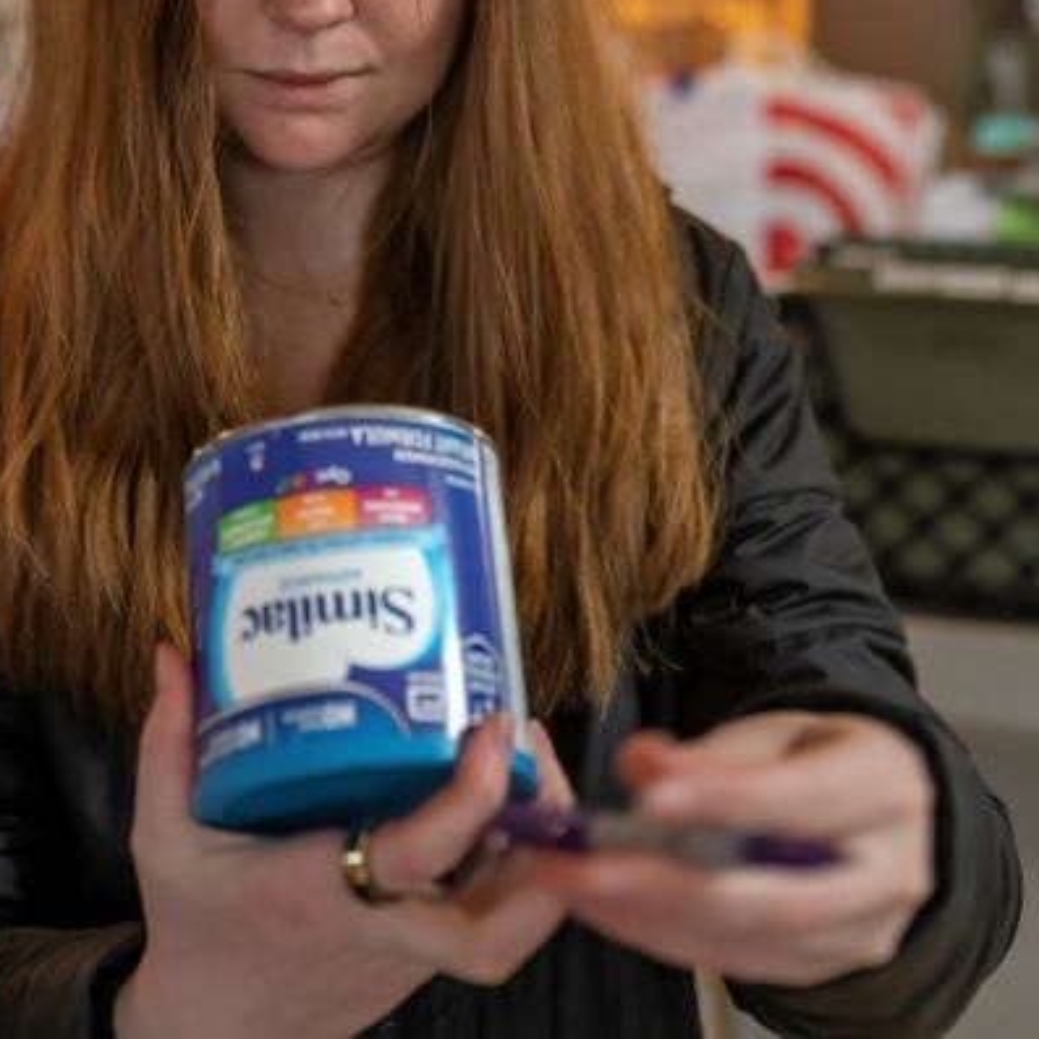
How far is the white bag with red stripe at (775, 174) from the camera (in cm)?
181.3
